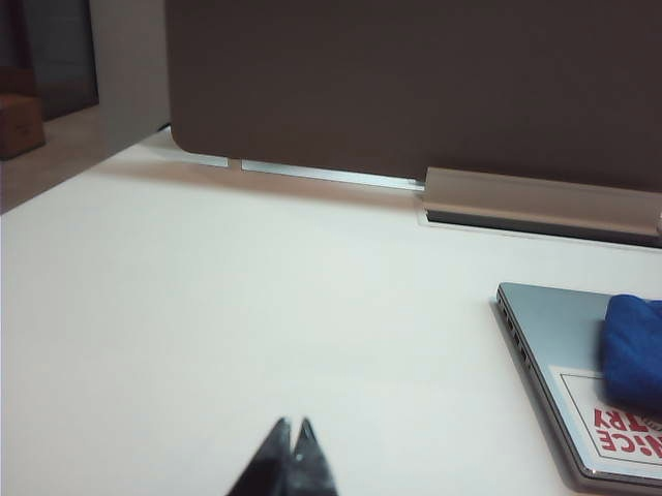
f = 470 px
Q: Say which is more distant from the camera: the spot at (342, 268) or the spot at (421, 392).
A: In this photo, of the spot at (342, 268) and the spot at (421, 392), the more distant one is the spot at (342, 268).
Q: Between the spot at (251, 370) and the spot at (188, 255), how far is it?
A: The real-world distance between the spot at (188, 255) and the spot at (251, 370) is approximately 20.5 centimetres.
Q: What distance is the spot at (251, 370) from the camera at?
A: The spot at (251, 370) appears at a camera distance of 35.9 centimetres.
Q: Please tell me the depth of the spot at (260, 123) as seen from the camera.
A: The spot at (260, 123) is at a depth of 75.0 centimetres.
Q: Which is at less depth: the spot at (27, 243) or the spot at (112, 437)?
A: Of the spot at (112, 437) and the spot at (27, 243), the one nearer the lens is the spot at (112, 437).
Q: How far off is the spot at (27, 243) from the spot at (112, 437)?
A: distance from the spot at (112, 437) to the spot at (27, 243) is roughly 31.6 centimetres
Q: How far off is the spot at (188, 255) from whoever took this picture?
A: From the look of it, the spot at (188, 255) is 51.7 centimetres from the camera.
